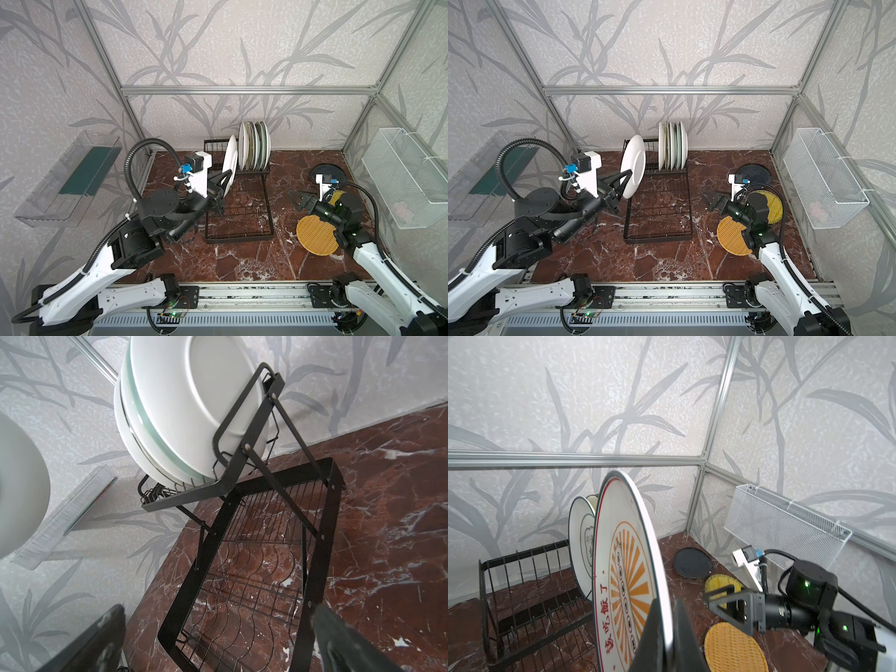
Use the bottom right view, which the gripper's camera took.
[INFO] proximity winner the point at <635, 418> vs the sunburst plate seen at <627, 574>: The sunburst plate seen at <627, 574>.
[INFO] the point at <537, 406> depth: 0.49 m.
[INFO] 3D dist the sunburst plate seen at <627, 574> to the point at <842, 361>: 0.78 m.
